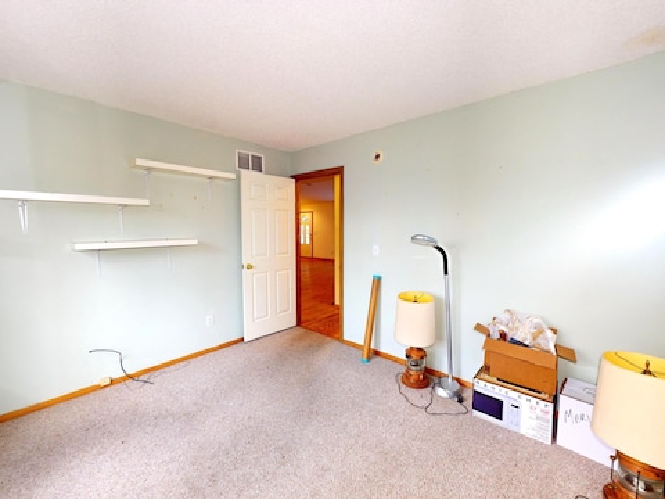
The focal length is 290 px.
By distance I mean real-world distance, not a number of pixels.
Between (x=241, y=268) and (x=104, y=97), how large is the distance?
1.91 m

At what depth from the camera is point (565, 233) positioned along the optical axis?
201 cm

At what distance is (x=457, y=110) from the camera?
2425mm

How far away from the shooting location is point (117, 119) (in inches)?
92.3

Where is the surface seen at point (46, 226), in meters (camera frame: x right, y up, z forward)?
(-2.09, 0.17, 2.03)

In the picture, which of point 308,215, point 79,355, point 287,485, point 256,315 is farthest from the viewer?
point 308,215

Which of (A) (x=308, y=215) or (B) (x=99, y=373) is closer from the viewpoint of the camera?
(B) (x=99, y=373)

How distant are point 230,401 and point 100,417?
0.88 metres

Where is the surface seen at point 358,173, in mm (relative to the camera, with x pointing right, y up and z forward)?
(265, 813, 3112)

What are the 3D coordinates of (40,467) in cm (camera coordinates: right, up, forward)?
(-165, -123, 157)

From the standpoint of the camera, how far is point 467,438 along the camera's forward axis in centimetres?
186

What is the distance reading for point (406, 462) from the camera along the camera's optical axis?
166 cm

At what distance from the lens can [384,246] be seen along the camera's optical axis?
9.72ft

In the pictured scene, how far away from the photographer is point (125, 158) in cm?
240

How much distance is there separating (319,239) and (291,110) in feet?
25.9

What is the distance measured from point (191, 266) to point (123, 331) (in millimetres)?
793

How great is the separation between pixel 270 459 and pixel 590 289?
2278 millimetres

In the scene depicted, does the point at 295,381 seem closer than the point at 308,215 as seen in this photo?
Yes

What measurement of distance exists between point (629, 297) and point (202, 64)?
297 centimetres

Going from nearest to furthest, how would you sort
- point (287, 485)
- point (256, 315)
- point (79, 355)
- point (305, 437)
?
point (287, 485), point (305, 437), point (79, 355), point (256, 315)

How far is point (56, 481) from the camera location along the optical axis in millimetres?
1488

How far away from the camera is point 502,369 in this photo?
2.01 metres

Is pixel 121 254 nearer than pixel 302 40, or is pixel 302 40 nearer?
pixel 302 40
